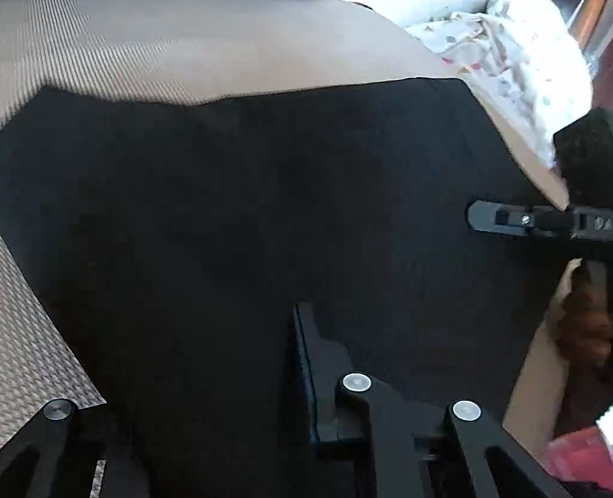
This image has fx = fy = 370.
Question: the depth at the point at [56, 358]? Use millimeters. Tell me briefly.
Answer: The point at [56, 358] is at a depth of 105 millimeters.

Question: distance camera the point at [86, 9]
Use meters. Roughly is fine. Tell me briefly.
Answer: The camera sees the point at [86, 9] at a depth of 0.23 meters.

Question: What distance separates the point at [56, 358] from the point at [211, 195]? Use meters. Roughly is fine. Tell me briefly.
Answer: Taking depth into account, the point at [56, 358] and the point at [211, 195] are 0.09 meters apart.

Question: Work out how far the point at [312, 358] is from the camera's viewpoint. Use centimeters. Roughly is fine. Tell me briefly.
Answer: In this image, the depth of the point at [312, 358] is roughly 10 centimeters.

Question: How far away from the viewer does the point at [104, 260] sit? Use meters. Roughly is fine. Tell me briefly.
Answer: Measured from the camera, the point at [104, 260] is 0.12 meters away.

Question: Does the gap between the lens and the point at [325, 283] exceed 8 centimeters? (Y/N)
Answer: Y

